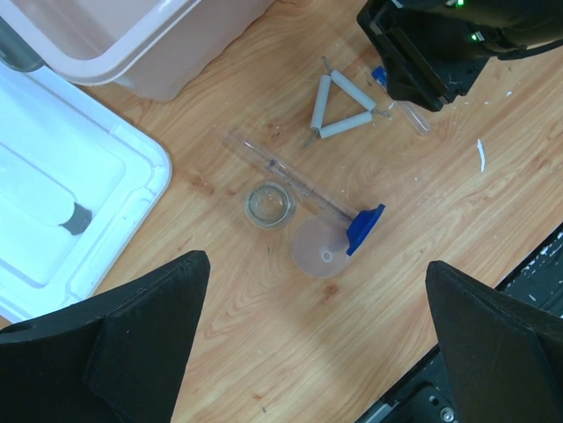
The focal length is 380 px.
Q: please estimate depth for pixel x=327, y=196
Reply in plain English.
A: I'd say 38.4 cm.
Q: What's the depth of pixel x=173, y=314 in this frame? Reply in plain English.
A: Looks like 11.8 cm.
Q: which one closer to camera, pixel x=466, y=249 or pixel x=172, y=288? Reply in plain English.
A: Pixel x=172, y=288 is the nearer one.
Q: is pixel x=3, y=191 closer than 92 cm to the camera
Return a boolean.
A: true
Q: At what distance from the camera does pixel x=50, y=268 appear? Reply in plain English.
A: The depth is 39.5 cm.
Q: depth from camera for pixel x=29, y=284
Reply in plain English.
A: About 39.3 cm.
